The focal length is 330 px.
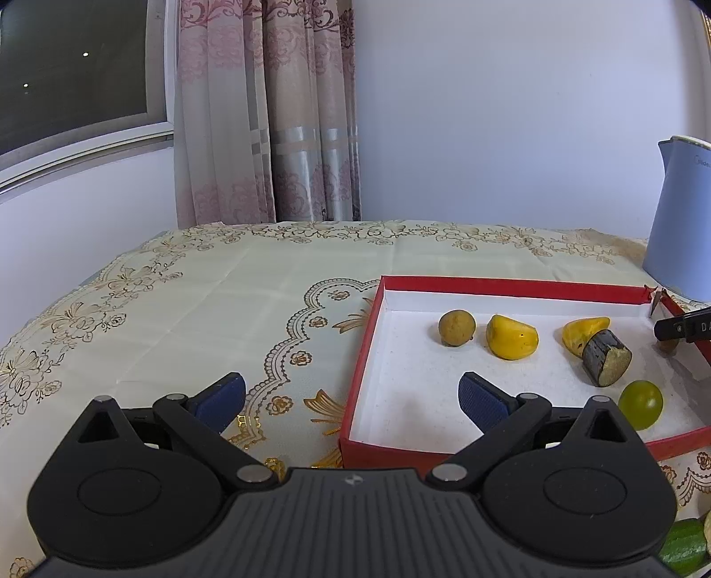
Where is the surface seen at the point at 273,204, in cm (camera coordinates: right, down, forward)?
(-20.9, -23.8, 83.4)

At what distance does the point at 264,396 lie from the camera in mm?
222

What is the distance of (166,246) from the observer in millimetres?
514

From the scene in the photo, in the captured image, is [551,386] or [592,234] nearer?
[551,386]

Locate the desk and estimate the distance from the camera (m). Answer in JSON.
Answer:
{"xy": [249, 289], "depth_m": 0.366}

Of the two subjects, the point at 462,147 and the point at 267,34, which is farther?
the point at 462,147

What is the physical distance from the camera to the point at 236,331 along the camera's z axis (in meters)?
0.294

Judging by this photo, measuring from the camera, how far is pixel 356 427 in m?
0.181

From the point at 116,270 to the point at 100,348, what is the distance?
9.75 inches

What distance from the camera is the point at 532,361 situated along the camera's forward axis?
0.232 meters

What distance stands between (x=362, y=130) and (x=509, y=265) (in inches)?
39.08

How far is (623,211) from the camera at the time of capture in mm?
809

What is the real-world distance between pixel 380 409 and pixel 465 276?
0.226m

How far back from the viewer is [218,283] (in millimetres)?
383

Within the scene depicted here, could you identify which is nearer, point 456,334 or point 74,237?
point 456,334

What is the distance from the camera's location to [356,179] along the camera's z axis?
4.096 feet

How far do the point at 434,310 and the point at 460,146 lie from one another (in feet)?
3.097

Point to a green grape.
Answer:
[641, 403]

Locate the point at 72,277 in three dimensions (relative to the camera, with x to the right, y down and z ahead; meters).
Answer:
(-0.689, -0.044, 0.601)
